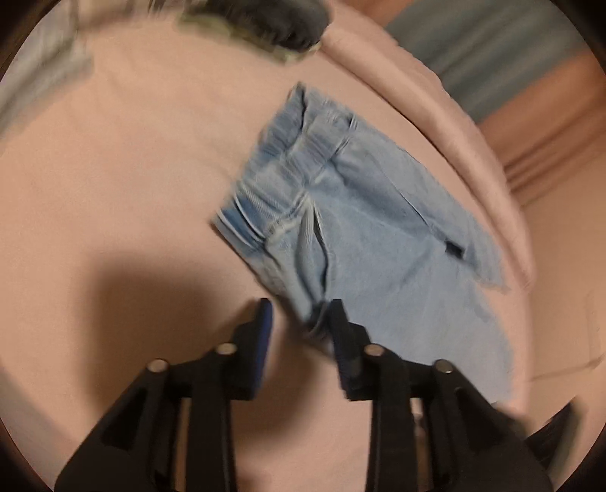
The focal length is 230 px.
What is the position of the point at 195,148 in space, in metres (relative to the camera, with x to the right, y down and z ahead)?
(-0.078, -0.073, 0.148)

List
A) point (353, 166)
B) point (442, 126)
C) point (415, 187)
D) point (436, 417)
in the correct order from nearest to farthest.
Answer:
point (436, 417), point (353, 166), point (415, 187), point (442, 126)

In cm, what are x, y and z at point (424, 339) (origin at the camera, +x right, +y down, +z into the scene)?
(11.8, 8.8, 19.2)

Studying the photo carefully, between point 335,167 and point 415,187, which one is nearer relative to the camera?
point 335,167

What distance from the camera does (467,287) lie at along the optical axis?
279 millimetres

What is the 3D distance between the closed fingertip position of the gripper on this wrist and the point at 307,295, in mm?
14

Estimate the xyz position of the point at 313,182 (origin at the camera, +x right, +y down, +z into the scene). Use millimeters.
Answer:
(9, -51, 178)

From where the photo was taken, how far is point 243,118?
0.185 metres

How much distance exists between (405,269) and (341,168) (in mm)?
109

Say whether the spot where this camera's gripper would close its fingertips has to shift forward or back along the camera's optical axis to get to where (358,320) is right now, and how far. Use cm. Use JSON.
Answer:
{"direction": "forward", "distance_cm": 2.8}

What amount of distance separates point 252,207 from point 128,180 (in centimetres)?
8.6

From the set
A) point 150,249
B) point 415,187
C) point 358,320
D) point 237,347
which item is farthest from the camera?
point 415,187

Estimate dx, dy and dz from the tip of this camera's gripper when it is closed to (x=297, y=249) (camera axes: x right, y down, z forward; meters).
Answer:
(-0.003, -0.034, 0.021)

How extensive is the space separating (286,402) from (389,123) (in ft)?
1.468

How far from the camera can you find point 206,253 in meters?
0.126

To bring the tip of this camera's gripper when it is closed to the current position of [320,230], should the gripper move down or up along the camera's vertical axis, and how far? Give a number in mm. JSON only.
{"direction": "up", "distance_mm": 47}

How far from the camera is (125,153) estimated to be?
4.61 inches

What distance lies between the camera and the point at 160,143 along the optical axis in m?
0.134

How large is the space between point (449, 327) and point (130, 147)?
347 mm

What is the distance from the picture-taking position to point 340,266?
163 millimetres

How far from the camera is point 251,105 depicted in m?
0.199

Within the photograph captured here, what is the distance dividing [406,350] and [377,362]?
0.132m

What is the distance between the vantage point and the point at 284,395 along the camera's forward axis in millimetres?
114

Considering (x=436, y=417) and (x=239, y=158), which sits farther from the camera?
(x=239, y=158)

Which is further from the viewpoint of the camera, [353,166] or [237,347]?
[353,166]

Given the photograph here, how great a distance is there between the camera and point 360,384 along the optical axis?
64 millimetres

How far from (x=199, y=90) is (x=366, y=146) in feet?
0.627
